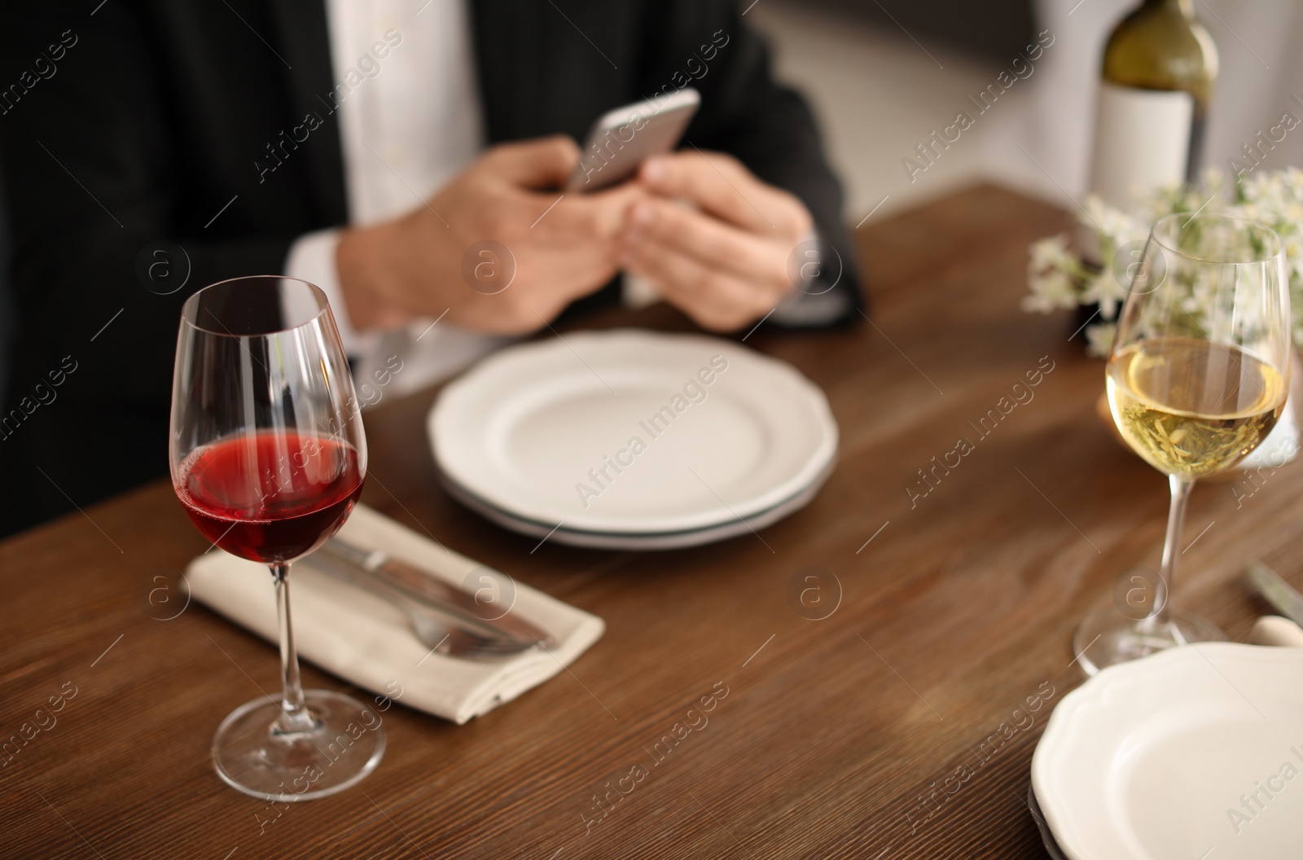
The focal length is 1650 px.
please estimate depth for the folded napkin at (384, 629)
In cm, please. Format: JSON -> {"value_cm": 82.0}
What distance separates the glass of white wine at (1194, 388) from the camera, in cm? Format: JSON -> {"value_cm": 75.5}
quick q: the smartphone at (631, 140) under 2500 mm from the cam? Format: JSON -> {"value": true}
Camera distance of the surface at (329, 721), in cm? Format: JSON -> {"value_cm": 77.4}
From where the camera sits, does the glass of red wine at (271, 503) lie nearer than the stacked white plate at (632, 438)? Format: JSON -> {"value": true}
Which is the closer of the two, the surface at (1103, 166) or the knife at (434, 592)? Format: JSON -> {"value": "knife at (434, 592)"}
